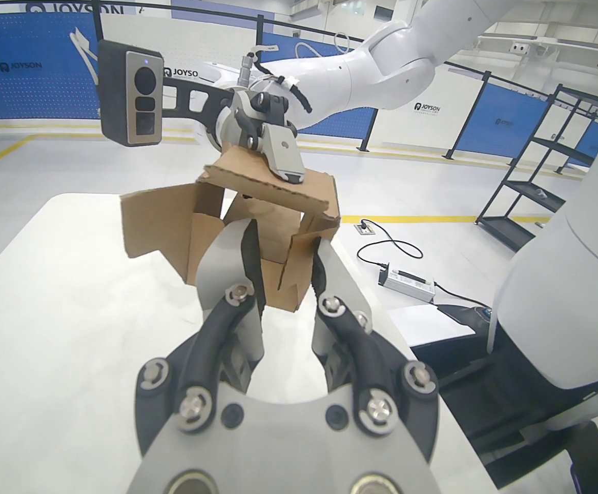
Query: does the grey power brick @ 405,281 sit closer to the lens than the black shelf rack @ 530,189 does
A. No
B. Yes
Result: B. Yes
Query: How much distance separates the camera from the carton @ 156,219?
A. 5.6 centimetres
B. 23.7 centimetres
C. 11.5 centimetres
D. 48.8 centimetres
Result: C. 11.5 centimetres
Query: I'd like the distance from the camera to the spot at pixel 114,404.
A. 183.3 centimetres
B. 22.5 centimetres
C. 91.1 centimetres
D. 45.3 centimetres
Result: B. 22.5 centimetres
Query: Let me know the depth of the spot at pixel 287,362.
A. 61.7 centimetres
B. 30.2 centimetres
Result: B. 30.2 centimetres
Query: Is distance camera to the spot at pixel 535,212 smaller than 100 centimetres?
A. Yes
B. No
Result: B. No
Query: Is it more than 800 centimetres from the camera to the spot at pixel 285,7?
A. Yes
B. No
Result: B. No
